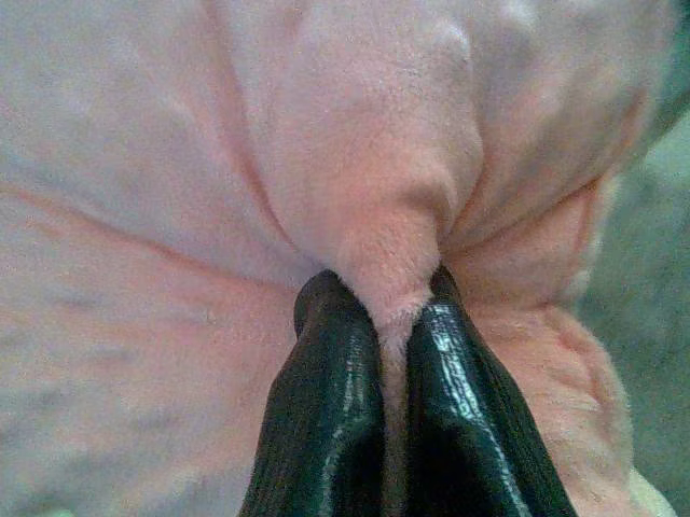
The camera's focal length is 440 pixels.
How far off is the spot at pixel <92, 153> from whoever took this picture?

approx. 0.105 m

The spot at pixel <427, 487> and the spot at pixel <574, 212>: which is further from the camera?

the spot at pixel <574, 212>

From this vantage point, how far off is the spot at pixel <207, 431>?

approx. 0.102 m

